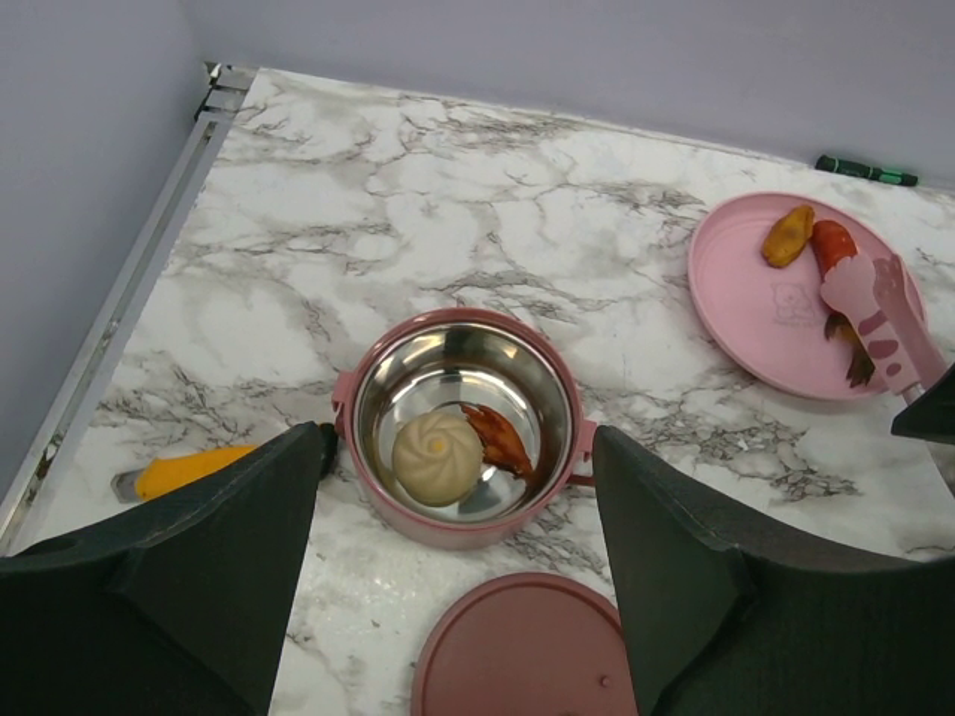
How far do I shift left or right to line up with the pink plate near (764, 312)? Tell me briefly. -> 24.2 cm right, approximately.
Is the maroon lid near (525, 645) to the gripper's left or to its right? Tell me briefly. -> From what I can see, right.
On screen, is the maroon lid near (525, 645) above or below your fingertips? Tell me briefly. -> In the 2D image, the maroon lid near (525, 645) is below the fingertips.
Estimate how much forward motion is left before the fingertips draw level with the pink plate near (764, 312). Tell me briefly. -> About 26.3 cm.
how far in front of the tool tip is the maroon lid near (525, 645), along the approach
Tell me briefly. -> About 1.6 cm along the axis.
